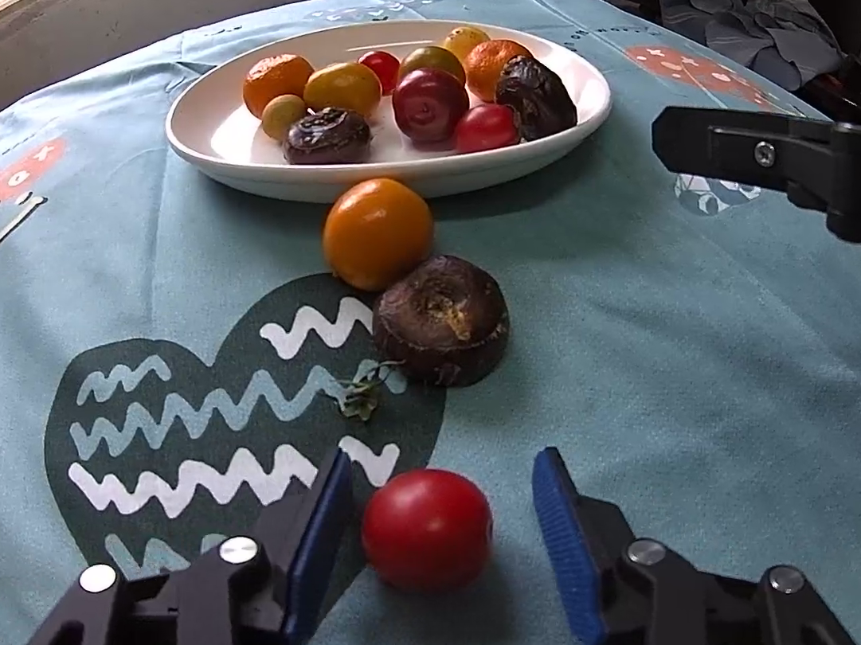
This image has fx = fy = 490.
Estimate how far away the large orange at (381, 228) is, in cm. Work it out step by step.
Actual size ~ 3.9 cm
Edges: (330, 266), (422, 199)
Size in pixels = sqrt((422 - 330)**2 + (266 - 199)**2) = 114 px
Depth = focal length * actual size / size in pixels = 490 * 3.9 / 114 = 16.8 cm
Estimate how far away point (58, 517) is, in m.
0.113
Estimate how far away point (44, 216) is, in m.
0.213
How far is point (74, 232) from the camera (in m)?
0.206
